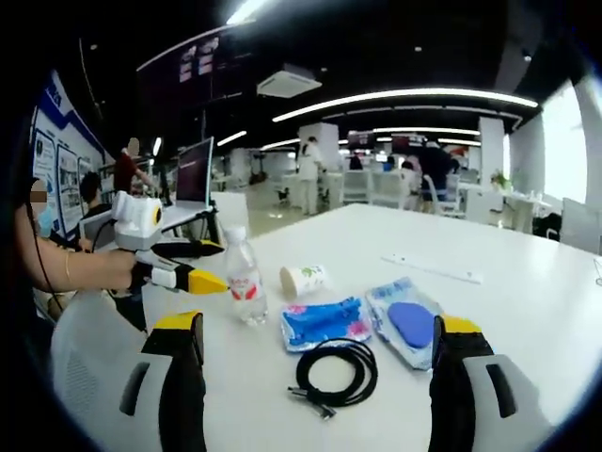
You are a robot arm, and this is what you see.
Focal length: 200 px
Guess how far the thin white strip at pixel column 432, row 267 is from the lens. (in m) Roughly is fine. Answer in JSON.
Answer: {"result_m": 0.4}
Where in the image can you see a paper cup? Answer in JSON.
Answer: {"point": [305, 280]}
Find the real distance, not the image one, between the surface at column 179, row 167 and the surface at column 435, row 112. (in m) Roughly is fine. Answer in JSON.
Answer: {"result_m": 6.0}
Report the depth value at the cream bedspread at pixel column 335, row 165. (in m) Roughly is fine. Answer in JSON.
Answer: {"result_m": null}
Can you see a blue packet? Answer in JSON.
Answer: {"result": true}
